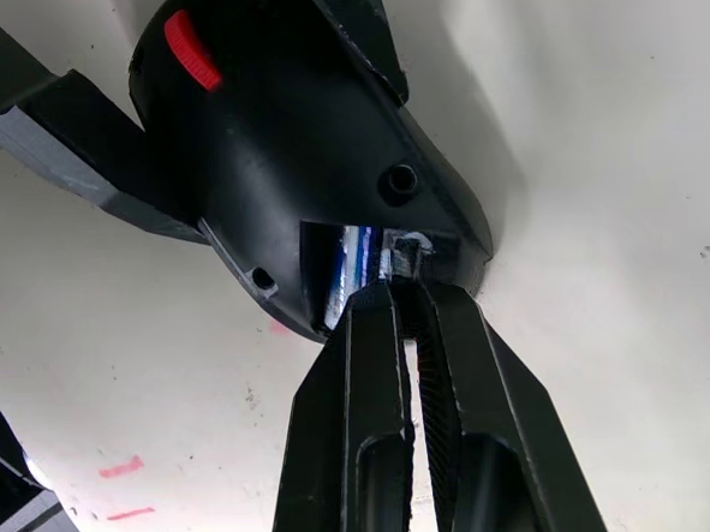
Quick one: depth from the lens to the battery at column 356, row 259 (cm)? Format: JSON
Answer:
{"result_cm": 11.1}
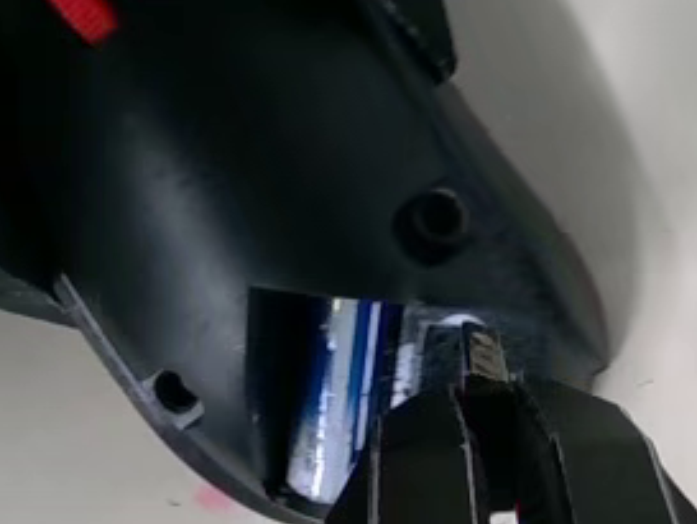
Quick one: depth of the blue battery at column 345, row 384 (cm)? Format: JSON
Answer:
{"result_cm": 13.0}
